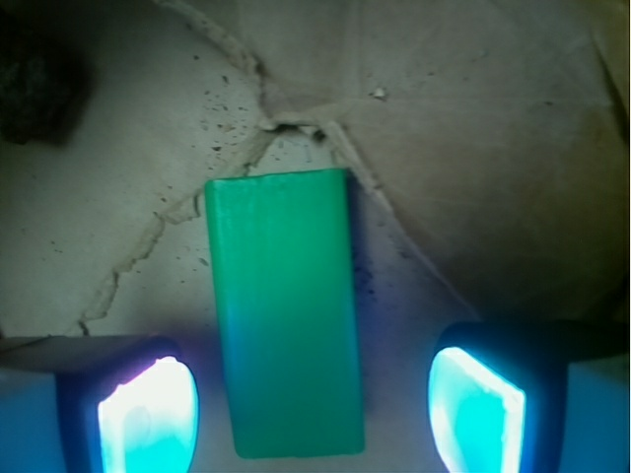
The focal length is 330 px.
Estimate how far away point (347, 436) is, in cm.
6.6
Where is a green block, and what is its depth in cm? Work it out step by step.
Pixel: (277, 226)
Edges: (219, 320), (353, 310)
Span in the image = √((353 − 219)² + (320 − 310)²) = 134 px
Actual span ≈ 2.8 cm
Depth = focal length × actual span ÷ span in the image = 330 × 2.8 ÷ 134 = 6.9 cm
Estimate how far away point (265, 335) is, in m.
0.07
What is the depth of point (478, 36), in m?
0.07
